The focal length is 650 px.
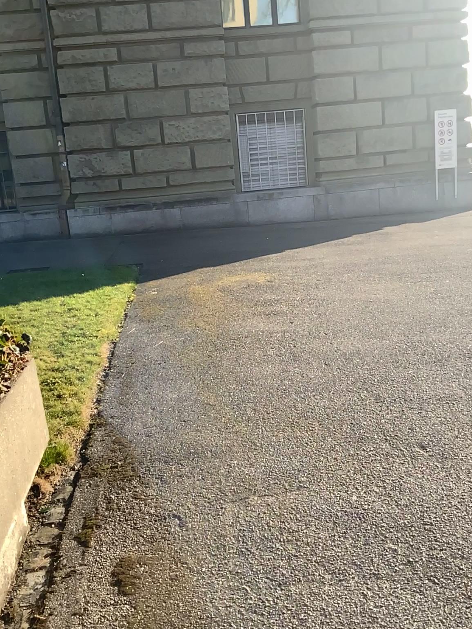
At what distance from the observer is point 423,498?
264 cm

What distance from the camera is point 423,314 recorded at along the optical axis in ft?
16.3

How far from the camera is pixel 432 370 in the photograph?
392 cm

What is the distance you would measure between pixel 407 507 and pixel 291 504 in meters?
0.46

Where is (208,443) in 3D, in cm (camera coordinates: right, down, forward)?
(-14, 65, 328)

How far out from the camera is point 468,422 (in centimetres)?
323

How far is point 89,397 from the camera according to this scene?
3885 mm

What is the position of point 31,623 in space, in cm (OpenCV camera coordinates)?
(-67, 101, 217)

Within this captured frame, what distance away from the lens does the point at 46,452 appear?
10.7 ft

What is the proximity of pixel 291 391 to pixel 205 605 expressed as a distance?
5.81 ft

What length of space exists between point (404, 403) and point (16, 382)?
2.01 m

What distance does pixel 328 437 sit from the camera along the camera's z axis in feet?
10.6

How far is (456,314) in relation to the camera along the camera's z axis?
4.87 metres

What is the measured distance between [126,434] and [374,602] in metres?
1.70

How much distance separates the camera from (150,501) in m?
2.80

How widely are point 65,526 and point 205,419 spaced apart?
3.48 ft

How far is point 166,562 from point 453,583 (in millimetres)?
1002

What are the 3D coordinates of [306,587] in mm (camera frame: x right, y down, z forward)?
(238, 917, 2207)
